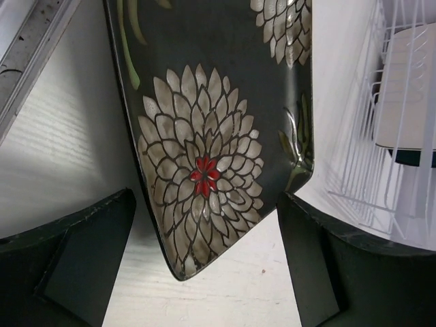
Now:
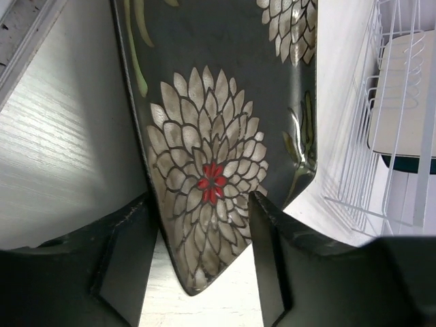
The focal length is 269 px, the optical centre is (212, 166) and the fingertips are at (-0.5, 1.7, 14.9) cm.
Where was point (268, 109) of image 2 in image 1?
[263, 108]
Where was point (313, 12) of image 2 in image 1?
[308, 16]
